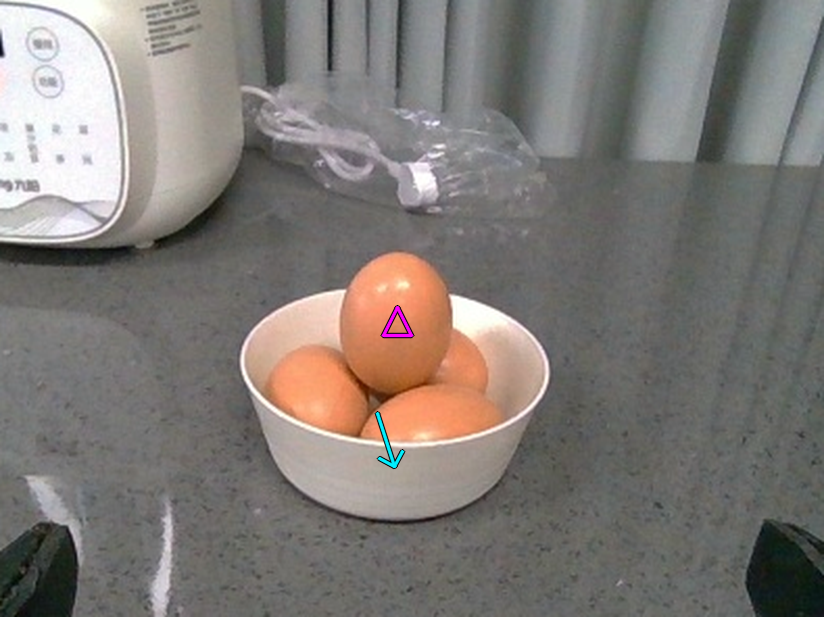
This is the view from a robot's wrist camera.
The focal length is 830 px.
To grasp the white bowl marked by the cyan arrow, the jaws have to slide right.
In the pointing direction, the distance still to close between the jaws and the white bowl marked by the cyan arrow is 15.3 cm.
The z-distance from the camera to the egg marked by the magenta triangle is 29.9 cm.
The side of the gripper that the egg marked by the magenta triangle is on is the right.
